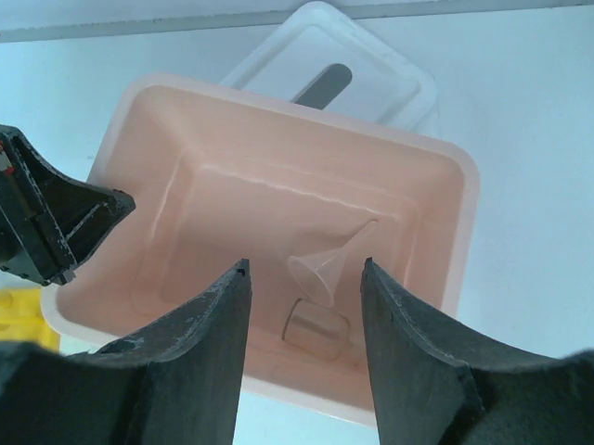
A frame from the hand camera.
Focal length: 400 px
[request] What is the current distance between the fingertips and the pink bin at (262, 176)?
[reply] approx. 31.0 centimetres
